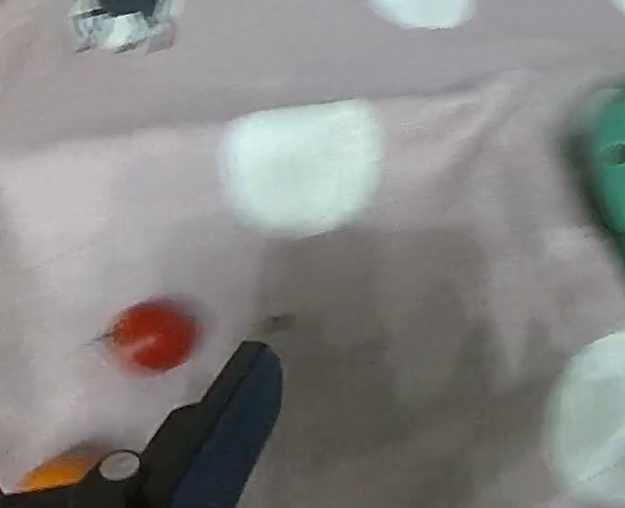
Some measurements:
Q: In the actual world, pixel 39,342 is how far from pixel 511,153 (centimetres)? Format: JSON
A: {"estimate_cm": 22.5}
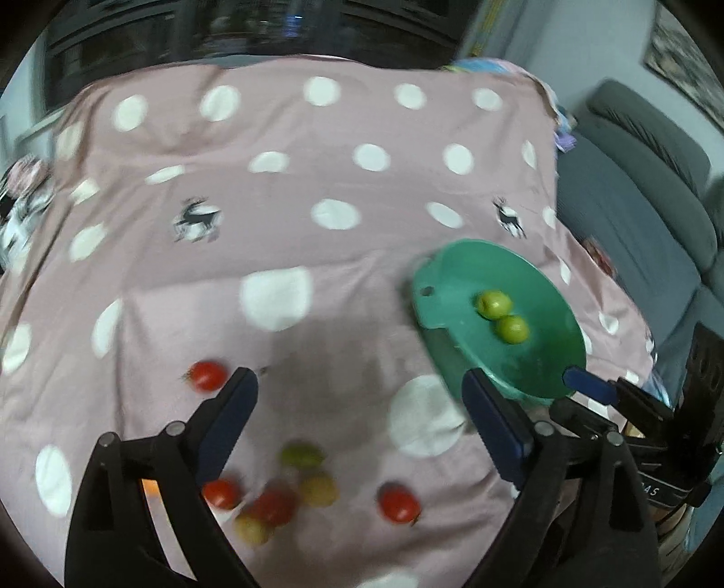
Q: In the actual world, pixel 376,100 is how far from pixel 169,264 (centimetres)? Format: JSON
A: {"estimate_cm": 50.3}
